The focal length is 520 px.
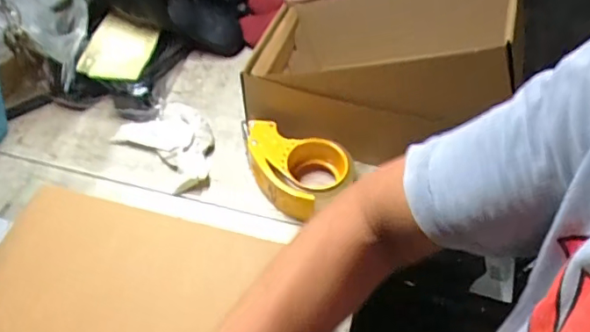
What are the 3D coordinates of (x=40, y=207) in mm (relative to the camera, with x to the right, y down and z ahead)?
(-248, 41, 505)

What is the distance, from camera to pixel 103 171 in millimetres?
698

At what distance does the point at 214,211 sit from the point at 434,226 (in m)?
0.424

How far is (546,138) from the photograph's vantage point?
23.7 cm

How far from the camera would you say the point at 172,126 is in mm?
746

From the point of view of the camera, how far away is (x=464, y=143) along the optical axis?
292 mm

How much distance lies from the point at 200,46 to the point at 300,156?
0.269 metres

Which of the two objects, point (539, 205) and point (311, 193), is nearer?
point (539, 205)

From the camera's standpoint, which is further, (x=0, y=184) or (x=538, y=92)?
(x=0, y=184)

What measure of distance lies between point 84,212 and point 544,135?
43.6 cm

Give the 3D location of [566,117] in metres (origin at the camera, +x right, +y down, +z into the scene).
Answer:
(0.119, -0.021, 0.227)

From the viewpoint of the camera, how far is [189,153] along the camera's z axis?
703mm

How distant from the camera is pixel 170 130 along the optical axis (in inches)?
29.22

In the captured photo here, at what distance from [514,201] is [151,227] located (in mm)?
369

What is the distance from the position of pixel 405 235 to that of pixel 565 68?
14.4 cm

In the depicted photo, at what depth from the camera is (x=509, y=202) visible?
0.258 m

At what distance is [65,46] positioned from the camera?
2.272 feet

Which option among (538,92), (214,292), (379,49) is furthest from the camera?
(379,49)

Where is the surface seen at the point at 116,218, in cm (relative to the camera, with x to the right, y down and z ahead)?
(-18.1, 5.3, 52.3)

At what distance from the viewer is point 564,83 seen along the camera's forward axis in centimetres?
23.2

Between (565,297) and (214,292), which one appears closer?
(565,297)

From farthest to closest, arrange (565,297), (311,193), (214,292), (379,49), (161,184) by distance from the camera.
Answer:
(379,49) → (161,184) → (311,193) → (214,292) → (565,297)

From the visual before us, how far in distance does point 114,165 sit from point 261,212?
0.214 metres
